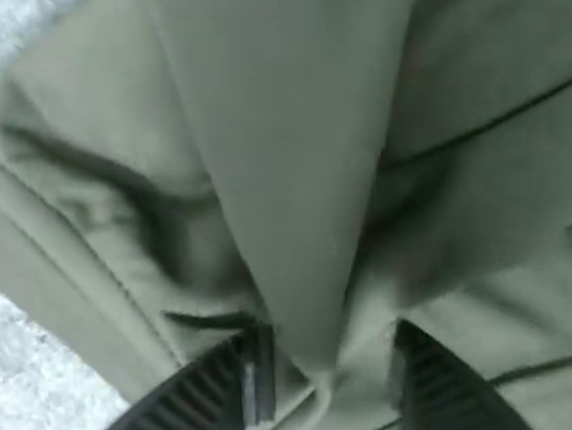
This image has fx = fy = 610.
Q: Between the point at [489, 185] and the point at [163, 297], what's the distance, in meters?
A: It comes to 0.073m.
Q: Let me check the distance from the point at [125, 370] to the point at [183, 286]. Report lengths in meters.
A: 0.033m or so.
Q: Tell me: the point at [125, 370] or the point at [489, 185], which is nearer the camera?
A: The point at [489, 185] is closer to the camera.
